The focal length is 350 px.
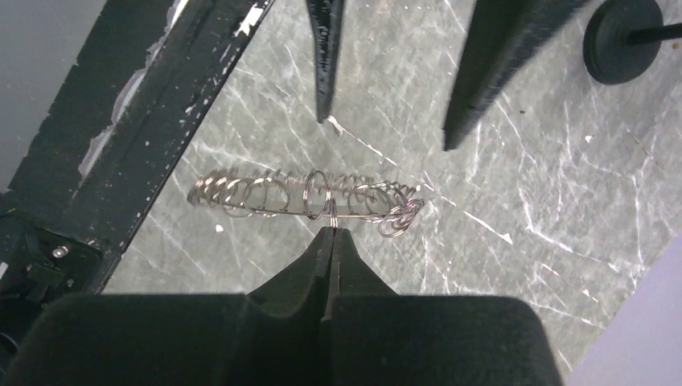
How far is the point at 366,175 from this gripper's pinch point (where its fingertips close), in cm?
27.8

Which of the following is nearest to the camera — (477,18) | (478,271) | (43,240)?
(477,18)

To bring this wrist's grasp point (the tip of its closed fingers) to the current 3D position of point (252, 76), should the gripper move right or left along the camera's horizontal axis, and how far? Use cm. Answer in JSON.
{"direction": "left", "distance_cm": 9.4}

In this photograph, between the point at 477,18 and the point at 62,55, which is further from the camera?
the point at 62,55

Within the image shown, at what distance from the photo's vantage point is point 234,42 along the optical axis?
353 millimetres

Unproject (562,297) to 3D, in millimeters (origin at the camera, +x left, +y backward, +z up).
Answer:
(-342, -549, -169)

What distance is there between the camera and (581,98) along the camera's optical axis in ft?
1.523

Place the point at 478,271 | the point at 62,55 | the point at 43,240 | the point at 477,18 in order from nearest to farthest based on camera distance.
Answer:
the point at 477,18 → the point at 62,55 → the point at 43,240 → the point at 478,271

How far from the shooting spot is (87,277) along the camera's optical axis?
1.219ft

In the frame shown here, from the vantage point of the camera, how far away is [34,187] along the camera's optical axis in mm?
342

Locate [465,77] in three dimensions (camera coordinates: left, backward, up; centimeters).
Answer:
(-4.6, -13.7, 4.5)

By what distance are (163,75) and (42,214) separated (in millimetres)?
187

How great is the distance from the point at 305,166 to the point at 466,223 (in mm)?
232

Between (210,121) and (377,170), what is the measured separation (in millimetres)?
196

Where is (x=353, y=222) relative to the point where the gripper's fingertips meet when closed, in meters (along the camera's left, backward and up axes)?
(-0.013, -0.285, -0.020)

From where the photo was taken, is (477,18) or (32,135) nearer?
(477,18)

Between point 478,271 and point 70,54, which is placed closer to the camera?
point 70,54

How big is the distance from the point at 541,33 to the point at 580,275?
0.568 metres

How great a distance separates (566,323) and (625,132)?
31.2cm

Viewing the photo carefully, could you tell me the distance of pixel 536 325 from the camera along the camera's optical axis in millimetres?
33

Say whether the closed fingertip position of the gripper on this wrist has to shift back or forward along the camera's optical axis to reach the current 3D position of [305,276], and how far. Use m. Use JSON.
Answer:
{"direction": "back", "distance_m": 0.059}

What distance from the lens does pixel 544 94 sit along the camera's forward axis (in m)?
0.450

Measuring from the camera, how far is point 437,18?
0.394 metres

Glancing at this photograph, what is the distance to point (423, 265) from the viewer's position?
1.556 feet

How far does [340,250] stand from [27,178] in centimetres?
38.7

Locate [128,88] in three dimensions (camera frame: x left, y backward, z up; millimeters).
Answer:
(214, -339, 100)

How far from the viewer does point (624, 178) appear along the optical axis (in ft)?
1.692
